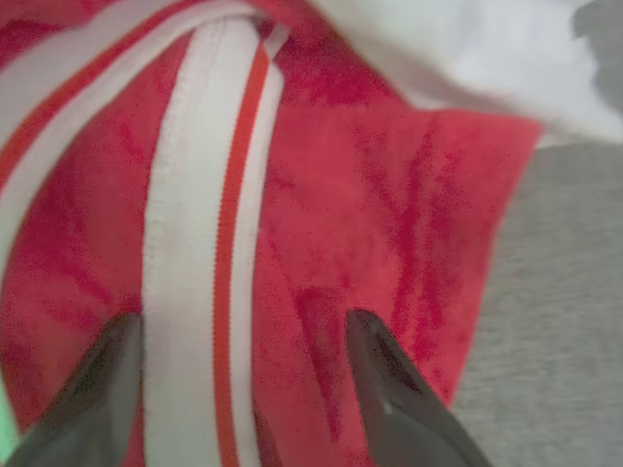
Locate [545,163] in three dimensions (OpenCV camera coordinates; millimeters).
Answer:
(62, -19, 143)

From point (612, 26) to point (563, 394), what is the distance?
106mm

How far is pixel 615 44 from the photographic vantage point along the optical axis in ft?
0.505

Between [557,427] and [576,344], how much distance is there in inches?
0.81

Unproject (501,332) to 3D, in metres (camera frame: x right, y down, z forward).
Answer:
(0.047, 0.025, 0.132)

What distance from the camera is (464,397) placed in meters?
0.128

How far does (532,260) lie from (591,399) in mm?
36

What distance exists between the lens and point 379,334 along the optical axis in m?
0.092

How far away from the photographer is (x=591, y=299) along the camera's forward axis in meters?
0.135

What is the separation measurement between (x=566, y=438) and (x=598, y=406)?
1.1cm

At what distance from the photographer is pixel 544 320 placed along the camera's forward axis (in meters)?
0.133

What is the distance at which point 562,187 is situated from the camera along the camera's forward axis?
5.59 inches

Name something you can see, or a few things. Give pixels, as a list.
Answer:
- white-and-red striped trim band (193,299)

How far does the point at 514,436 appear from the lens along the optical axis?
0.127 meters

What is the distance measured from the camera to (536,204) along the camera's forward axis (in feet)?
0.461
